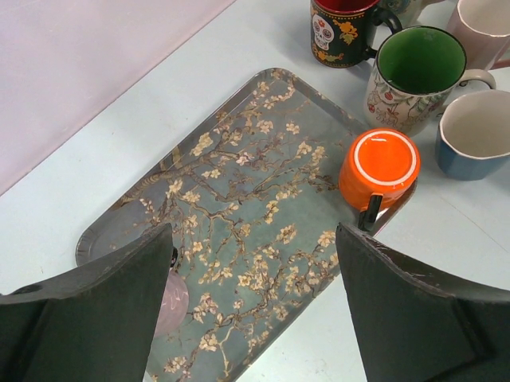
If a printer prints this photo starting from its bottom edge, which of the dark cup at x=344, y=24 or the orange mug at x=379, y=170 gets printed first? the orange mug
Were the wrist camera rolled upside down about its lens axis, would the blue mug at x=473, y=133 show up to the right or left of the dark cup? left
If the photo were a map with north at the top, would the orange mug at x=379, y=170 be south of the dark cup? yes
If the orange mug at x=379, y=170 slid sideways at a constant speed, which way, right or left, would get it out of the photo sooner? right
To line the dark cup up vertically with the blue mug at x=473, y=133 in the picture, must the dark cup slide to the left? no
